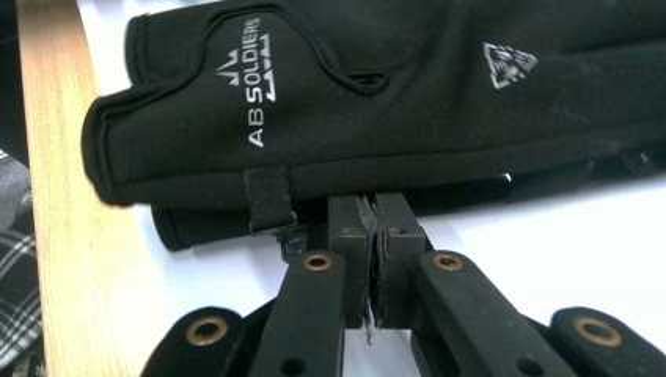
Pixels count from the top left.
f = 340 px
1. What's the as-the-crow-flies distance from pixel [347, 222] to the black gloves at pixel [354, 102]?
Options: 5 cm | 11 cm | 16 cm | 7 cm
5 cm
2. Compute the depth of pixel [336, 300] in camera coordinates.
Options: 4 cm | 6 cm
6 cm
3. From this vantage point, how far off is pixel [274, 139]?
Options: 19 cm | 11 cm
11 cm
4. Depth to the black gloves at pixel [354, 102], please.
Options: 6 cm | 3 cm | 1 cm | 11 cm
11 cm
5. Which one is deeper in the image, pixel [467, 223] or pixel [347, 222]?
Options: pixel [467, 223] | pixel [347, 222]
pixel [467, 223]
